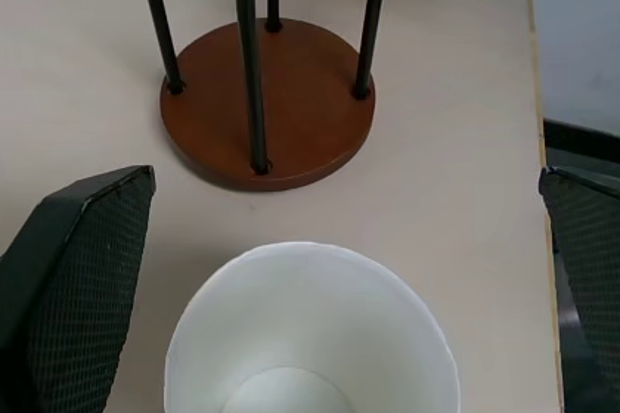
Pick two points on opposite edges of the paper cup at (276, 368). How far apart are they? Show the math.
Real size ≈ 7.2 cm
Edges: (166, 368), (455, 368)
Apparent size = 455 - 166 = 289 px
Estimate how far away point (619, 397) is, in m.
0.079
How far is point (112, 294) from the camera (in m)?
0.083
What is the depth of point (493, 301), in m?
0.251
